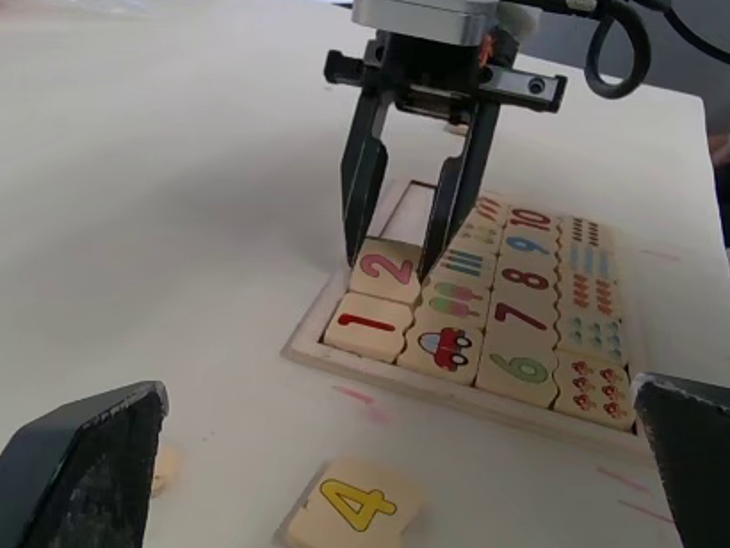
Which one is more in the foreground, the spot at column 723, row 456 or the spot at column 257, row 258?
The spot at column 723, row 456

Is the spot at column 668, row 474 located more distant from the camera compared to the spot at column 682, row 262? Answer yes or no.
No

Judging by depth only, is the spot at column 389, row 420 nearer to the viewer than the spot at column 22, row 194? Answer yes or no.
Yes

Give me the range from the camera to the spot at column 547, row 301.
~303 mm

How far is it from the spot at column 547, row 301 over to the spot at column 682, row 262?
~123 mm

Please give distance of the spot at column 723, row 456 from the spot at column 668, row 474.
~16 mm

